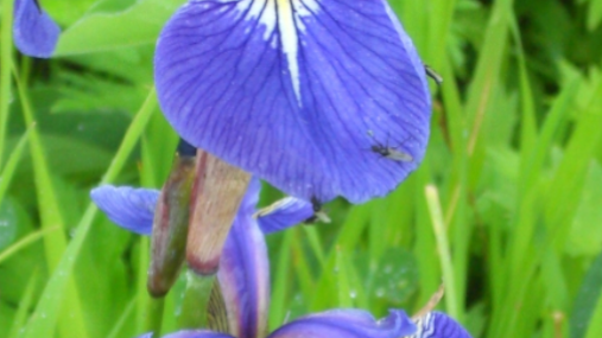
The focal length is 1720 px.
1. Along the viewing direction, how far away is the dried bud sheath at <171, 223>? A rough figure will do. Use a full sentence.
The camera is separated from the dried bud sheath at <171, 223> by 0.33m.
2. Checking: how far is the spot at <81, 37> from my camera right now? A rough figure will do. Use a full sentence.
The camera sees the spot at <81, 37> at a depth of 0.41m.
3. Would you say the spot at <238, 294> lies more than 0.2m from where the camera is? Reply YES or NO.
YES
4. Give the depth of the spot at <533, 260> relative to the camera. A rough figure will do. Use a full sentence.
The scene depth at the spot at <533, 260> is 0.48m.
